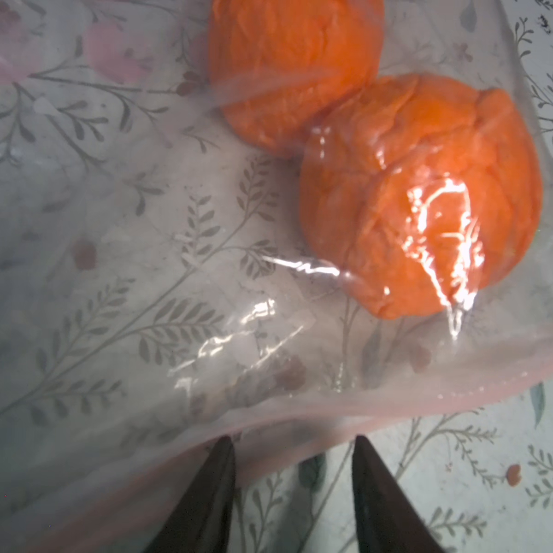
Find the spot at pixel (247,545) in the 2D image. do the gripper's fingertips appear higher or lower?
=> higher
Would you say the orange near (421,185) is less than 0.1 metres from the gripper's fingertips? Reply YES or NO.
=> YES
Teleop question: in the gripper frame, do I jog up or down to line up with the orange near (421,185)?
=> up
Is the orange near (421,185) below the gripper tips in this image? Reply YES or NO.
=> NO
